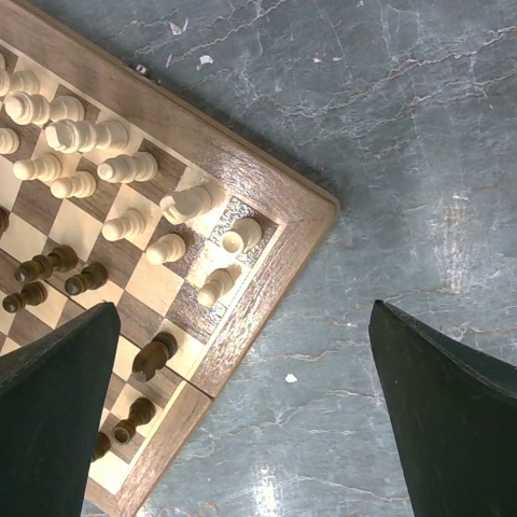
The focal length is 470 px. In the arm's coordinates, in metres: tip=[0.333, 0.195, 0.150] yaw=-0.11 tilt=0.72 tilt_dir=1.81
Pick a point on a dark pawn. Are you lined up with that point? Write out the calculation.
Dark pawn: pixel (157, 352)
Where the gripper would land, going straight down: (303, 248)
Gap right in the image ≈ -0.082 m
Gap up in the image ≈ -0.062 m
Image right, in the arm's axes = (cos(yaw), sin(yaw)) = (cos(-0.11), sin(-0.11)) = (0.994, -0.110)
Image up, in the arm's axes = (-sin(yaw), cos(yaw)) = (0.110, 0.994)
Move = gap right × image right + gap up × image up = -0.082 × (0.994, -0.110) + (-0.062) × (0.110, 0.994) = (-0.088, -0.053) m
New position = tip + move = (0.333, 0.195) + (-0.088, -0.053) = (0.245, 0.142) m
Distance to move = √((-0.088)² + (-0.053)²) = 0.103 m
Lined up (within 0.02 m)? 0.103 ≥ 0.02, so no
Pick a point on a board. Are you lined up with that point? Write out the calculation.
Board: pixel (201, 155)
Where the gripper would land, going straight down: (303, 248)
Gap right in the image ≈ -0.057 m
Gap up in the image ≈ 0.050 m
Image right, in the arm's axes = (cos(yaw), sin(yaw)) = (cos(-0.11), sin(-0.11)) = (0.994, -0.110)
Image up, in the arm's axes = (-sin(yaw), cos(yaw)) = (0.110, 0.994)
Move = gap right × image right + gap up × image up = -0.057 × (0.994, -0.110) + 0.050 × (0.110, 0.994) = (-0.051, 0.056) m
New position = tip + move = (0.333, 0.195) + (-0.051, 0.056) = (0.282, 0.251) m
Distance to move = √((-0.051)² + 0.056²) = 0.076 m
Lined up (within 0.02 m)? 0.076 ≥ 0.02, so no
